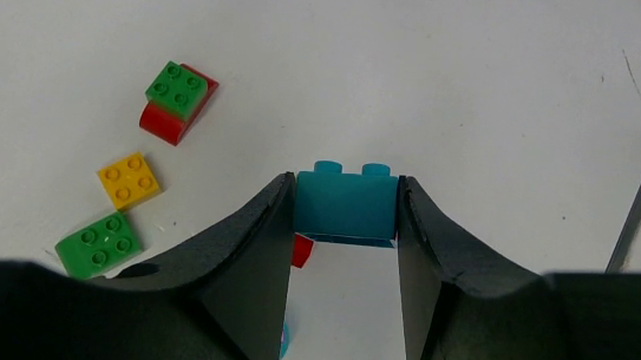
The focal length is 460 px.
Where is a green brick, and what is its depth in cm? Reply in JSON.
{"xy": [98, 243], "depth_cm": 30.9}
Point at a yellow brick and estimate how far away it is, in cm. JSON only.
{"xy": [129, 181], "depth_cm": 32.6}
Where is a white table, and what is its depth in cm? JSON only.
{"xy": [460, 20], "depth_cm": 48.2}
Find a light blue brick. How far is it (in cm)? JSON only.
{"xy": [346, 208], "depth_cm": 14.0}
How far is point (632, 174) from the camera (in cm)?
48.4
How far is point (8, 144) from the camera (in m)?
0.328
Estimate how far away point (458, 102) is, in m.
0.449
